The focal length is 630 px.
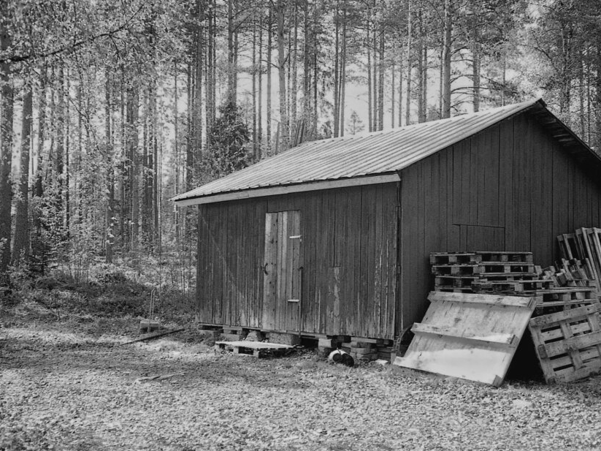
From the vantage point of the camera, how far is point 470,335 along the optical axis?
9002 mm

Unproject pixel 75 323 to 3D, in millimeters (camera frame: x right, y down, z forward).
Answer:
(-5476, 2387, 15531)

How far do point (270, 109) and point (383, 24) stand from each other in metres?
7.00

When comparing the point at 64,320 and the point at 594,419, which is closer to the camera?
the point at 594,419

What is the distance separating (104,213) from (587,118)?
1793cm

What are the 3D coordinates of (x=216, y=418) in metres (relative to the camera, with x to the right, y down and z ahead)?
(-0.93, 2.15, 7.01)

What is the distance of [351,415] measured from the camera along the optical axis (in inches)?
281

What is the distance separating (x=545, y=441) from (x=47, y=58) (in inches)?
319

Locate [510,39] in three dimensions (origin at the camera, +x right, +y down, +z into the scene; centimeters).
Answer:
(725, -642, 2128)

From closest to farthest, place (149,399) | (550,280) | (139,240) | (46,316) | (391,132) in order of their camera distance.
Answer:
1. (149,399)
2. (550,280)
3. (391,132)
4. (46,316)
5. (139,240)

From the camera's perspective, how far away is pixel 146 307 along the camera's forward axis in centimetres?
1726

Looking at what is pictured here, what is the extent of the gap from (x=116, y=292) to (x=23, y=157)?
452 cm

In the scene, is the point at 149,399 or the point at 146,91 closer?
the point at 149,399

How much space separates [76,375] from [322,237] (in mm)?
4694

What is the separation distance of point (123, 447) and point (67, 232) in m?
16.0

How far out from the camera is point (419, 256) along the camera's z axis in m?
10.4

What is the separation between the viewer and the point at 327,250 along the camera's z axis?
11.4m

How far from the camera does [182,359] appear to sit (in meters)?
11.5

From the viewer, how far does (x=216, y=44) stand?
28.1m

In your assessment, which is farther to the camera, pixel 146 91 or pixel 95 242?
pixel 95 242

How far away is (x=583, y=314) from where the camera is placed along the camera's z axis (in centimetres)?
909

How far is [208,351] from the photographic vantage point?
1226 centimetres

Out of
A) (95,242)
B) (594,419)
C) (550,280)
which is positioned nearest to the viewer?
(594,419)
